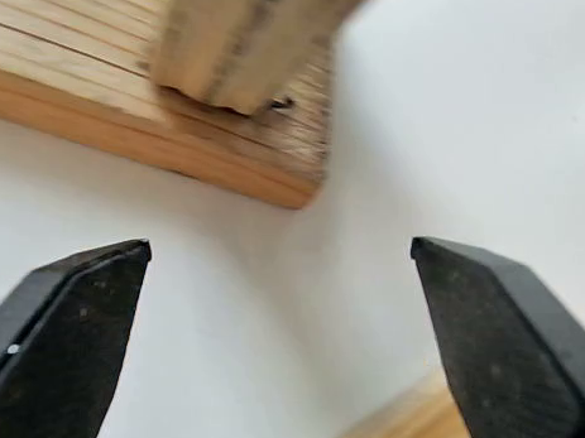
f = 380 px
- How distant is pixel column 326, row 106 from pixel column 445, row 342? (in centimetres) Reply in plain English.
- Best guess: 10.4 centimetres.
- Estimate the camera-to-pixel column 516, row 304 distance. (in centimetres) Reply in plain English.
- I'd say 6.0 centimetres.
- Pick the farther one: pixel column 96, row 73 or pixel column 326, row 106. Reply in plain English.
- That would be pixel column 326, row 106.
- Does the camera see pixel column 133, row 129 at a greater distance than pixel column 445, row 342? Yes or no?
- yes
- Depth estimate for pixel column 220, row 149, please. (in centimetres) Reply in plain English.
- Approximately 12.9 centimetres.
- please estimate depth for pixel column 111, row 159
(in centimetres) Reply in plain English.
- It's 13.0 centimetres away.
